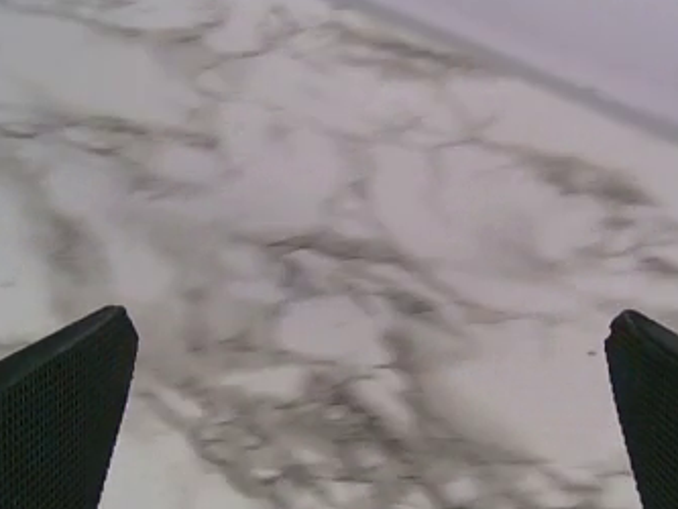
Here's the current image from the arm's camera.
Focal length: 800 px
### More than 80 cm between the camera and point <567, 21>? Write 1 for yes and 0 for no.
0

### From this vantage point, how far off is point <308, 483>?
It's about 36 cm away.

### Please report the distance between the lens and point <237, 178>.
I'd say 44 cm.

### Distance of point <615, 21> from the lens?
Roughly 53 cm.

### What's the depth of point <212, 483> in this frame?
Roughly 35 cm.

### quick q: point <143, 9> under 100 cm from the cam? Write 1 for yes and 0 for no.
1

